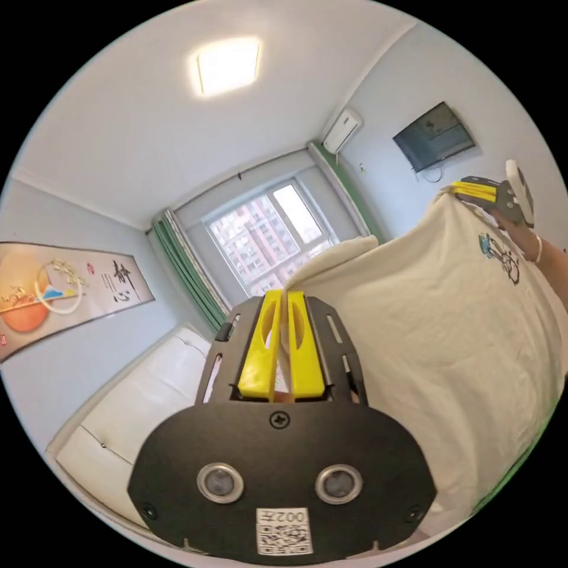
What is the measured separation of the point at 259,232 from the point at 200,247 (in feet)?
3.192

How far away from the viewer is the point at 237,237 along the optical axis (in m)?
2.546

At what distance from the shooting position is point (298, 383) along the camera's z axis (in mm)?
62

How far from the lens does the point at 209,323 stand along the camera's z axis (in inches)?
91.37

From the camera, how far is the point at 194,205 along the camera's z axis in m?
2.271

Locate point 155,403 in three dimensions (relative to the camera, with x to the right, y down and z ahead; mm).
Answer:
(-864, 749, 735)

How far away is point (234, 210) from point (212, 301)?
1.499 metres

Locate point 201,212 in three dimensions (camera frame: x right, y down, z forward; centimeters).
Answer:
(-136.9, -122.7, 230.3)

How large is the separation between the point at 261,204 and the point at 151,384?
109.33 inches

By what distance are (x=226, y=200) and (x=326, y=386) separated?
113.41 inches

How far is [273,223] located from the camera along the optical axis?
2621 mm

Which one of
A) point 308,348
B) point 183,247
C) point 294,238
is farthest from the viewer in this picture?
point 294,238

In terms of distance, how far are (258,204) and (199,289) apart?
65.21 inches

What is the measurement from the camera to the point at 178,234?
2.155 metres

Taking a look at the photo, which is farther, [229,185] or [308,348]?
[229,185]

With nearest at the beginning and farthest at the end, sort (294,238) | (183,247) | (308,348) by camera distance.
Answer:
(308,348)
(183,247)
(294,238)

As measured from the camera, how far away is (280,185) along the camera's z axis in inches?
102.08

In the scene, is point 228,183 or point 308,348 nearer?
point 308,348

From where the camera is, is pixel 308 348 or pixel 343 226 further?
pixel 343 226

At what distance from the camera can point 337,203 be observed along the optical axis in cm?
259.6

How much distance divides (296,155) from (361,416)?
3.439 meters

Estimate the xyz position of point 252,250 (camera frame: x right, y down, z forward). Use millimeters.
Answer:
(-558, -616, 2600)

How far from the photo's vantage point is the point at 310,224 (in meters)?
2.707
